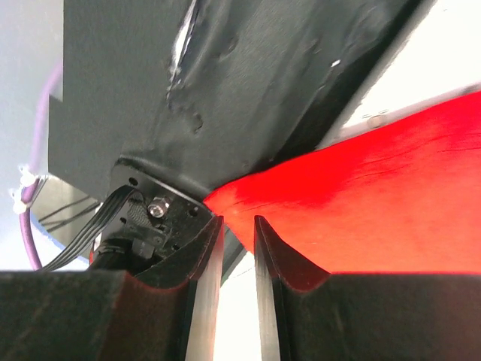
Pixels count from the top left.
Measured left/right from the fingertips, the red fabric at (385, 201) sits 71 millimeters to the right.
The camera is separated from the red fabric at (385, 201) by 141 millimeters.
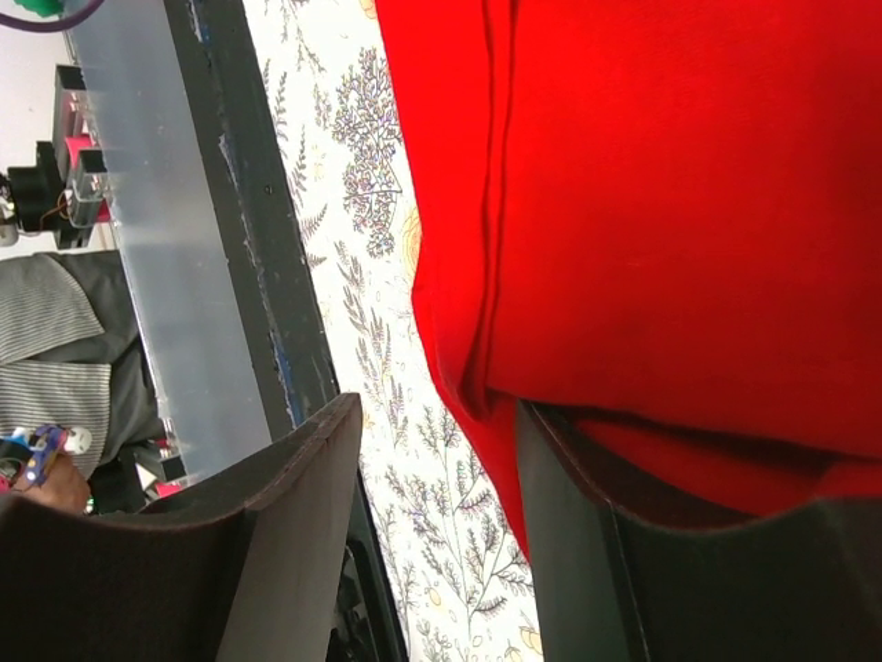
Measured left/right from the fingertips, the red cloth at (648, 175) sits 38 millimeters to the right.
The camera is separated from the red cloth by 96 millimeters.
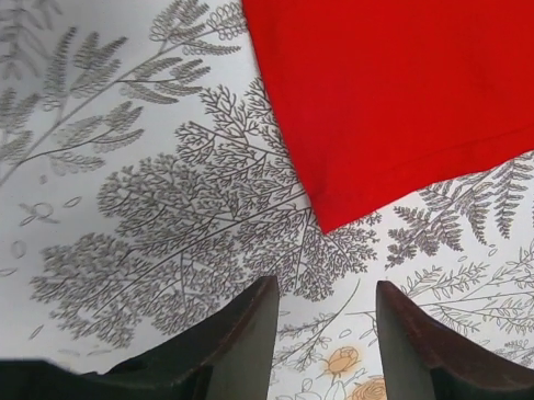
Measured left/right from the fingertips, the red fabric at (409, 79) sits 31 millimeters to the right.
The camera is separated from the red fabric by 160 millimeters.
